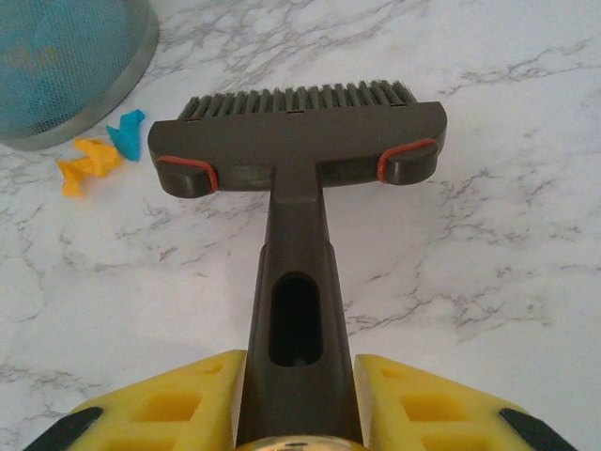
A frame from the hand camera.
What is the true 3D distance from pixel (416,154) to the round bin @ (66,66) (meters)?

Roughly 0.295 m.

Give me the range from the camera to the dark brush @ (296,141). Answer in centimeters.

That's 15.6 cm.

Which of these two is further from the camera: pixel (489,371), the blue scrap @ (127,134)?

The more distant is the blue scrap @ (127,134).

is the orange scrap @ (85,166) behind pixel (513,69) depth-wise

yep

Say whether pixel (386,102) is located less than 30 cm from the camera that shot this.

yep

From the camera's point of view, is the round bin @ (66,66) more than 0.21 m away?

yep

